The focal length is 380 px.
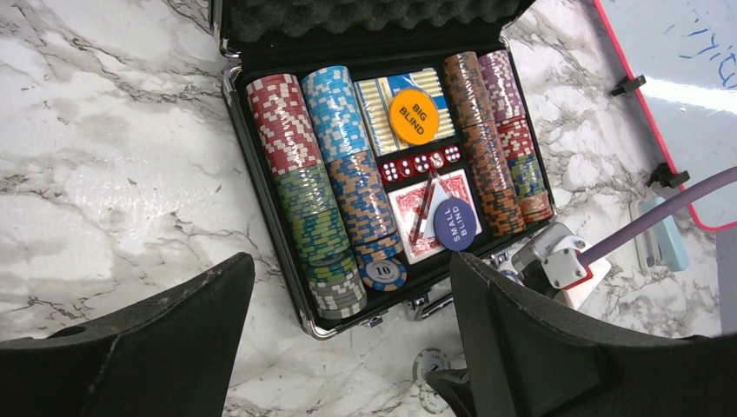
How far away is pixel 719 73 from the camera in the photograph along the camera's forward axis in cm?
49.8

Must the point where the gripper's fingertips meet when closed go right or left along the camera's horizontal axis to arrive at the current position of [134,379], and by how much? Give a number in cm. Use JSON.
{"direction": "left", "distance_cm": 3.9}

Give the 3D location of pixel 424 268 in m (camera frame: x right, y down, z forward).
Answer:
(0.046, 0.049, 0.328)

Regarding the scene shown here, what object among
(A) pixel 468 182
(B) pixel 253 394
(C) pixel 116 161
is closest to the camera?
(C) pixel 116 161

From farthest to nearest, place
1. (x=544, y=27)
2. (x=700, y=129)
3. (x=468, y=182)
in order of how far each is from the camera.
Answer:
(x=700, y=129) > (x=544, y=27) > (x=468, y=182)

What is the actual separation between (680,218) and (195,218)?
716 millimetres

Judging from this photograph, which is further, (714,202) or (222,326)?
(714,202)

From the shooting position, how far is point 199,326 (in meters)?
0.099

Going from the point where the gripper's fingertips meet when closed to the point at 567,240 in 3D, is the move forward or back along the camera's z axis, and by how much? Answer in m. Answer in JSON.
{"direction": "forward", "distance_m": 0.082}

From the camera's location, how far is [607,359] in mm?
53

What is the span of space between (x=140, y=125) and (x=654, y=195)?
678 millimetres

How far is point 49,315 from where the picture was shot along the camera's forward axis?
228 millimetres

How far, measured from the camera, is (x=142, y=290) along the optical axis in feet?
0.827

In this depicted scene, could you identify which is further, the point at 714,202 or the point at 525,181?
the point at 714,202

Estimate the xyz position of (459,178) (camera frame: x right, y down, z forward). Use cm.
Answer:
(8.3, -3.3, 36.0)

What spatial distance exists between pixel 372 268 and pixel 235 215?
115 mm

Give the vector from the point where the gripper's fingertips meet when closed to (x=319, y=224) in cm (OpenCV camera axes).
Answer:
(-3.0, -1.0, 11.7)

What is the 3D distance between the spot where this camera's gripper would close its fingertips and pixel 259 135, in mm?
158

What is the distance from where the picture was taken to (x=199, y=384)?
99 millimetres

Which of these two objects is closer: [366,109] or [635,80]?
[366,109]

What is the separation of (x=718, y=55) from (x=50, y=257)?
0.747 m

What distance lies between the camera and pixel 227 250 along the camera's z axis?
0.280m

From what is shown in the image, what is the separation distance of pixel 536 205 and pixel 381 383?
0.228 metres

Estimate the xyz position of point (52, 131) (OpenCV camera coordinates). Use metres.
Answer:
(-0.203, -0.052, 0.237)

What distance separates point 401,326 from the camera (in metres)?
0.345

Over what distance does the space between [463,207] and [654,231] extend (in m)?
0.356

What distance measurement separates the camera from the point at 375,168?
0.295m
